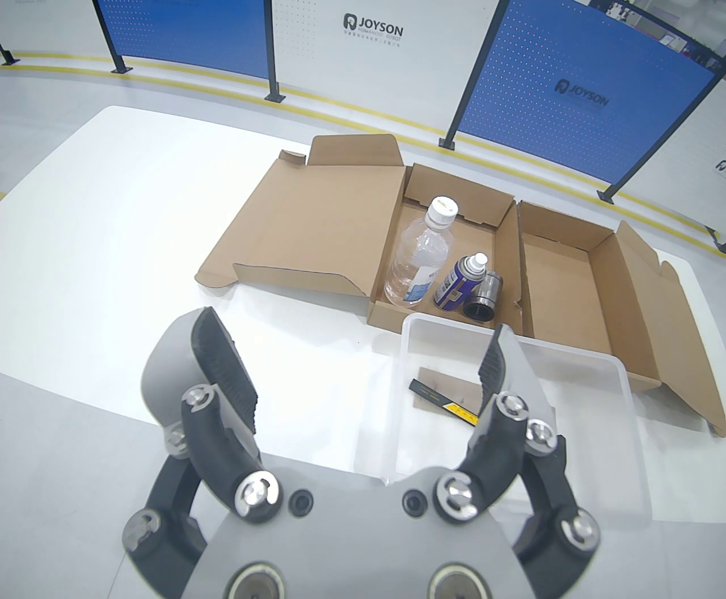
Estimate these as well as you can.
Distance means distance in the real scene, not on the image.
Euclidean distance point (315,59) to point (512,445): 2707 mm
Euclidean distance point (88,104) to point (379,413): 3213 mm
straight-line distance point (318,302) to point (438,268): 185 mm
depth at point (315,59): 1940 mm
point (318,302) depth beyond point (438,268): 72 mm
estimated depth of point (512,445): 73 mm
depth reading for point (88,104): 1927 mm
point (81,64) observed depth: 2130 mm
